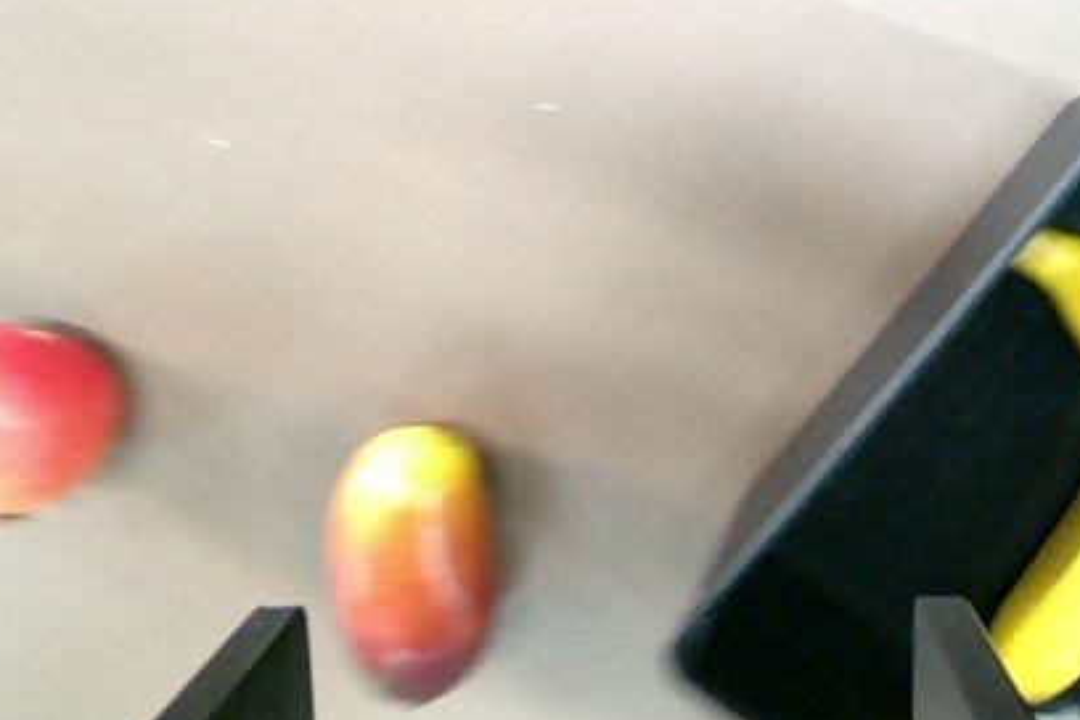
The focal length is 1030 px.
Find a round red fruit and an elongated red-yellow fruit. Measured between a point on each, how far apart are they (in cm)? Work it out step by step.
Round red fruit: at (1, 419), depth ≈ 41.4 cm
Elongated red-yellow fruit: at (411, 554), depth ≈ 41.1 cm
Difference across the image ≈ 17.6 cm
Depth difference = 41.4 − 41.1 = 0.3 cm
Straight-line distance = √(difference across the image² + depth difference²) = √(17.6² + 0.3²) = 17.6 cm
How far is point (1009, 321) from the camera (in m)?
0.394
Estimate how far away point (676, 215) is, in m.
0.407
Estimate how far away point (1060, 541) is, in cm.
40.2
